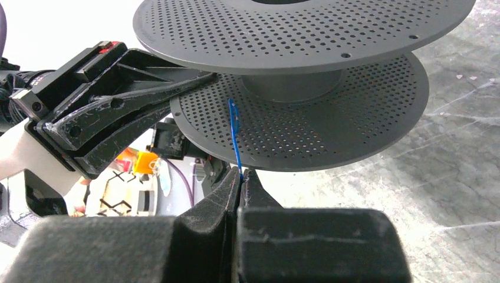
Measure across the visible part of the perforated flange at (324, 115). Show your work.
Physical size ≈ 15.7 cm
Edge pixels: (182, 131), (426, 104)
Size in pixels = √((426 − 182)² + (131 − 104)²) = 245 px
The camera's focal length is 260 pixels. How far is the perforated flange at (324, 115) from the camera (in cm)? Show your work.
Depth = focal length × physical size ÷ size in pixels = 260 × 15.7 ÷ 245 = 16.7 cm
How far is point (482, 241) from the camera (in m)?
0.20
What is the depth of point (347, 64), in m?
0.10
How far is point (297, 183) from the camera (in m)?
0.38
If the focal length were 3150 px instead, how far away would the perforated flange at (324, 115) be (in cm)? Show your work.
Depth = focal length × physical size ÷ size in pixels = 3150 × 15.7 ÷ 245 = 201.9 cm
